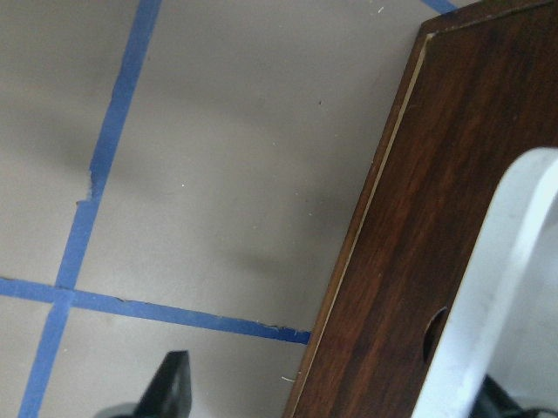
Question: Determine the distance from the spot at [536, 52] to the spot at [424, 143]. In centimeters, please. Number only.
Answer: 7.0

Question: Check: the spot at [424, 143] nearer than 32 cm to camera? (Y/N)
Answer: Y

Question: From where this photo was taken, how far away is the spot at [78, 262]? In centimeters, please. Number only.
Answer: 21.9

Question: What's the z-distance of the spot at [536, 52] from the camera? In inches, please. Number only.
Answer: 7.1

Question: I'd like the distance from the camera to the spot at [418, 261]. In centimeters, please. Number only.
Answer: 21.3

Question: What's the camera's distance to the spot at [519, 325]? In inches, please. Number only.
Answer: 6.5

